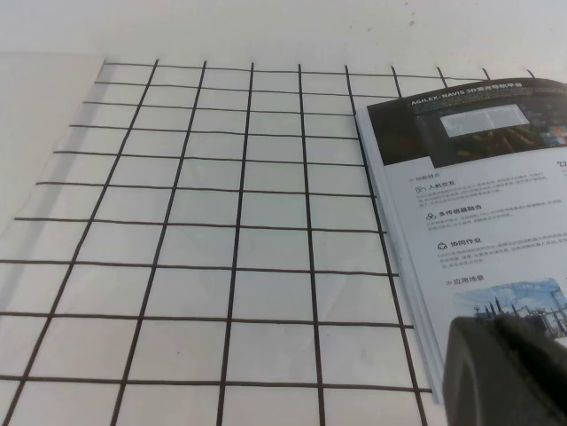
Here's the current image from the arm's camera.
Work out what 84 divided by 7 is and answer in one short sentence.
84 divided by 7 is 12.
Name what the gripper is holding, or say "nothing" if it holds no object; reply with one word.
Nothing
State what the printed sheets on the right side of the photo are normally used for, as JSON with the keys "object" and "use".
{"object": "printed sheets", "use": "giving readers information about a product"}
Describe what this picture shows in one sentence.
A white surface marked with a grid of black lines has printed sheets with Chinese text and pictures lying on its right side, with a dark object at the lower right corner.
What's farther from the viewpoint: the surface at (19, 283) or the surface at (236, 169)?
surface at (236, 169)
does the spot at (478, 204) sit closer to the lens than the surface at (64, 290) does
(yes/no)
No.
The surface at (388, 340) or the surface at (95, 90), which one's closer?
surface at (388, 340)
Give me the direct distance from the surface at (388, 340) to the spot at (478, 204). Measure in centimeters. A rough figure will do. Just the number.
13
